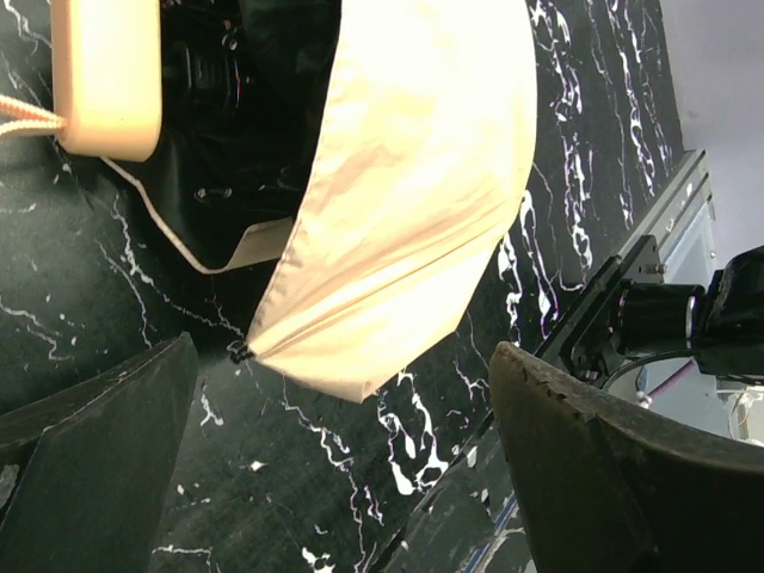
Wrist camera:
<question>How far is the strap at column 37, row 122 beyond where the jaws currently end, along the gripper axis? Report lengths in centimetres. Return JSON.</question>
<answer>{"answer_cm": 4}</answer>
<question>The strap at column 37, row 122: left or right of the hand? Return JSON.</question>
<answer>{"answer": "left"}</answer>
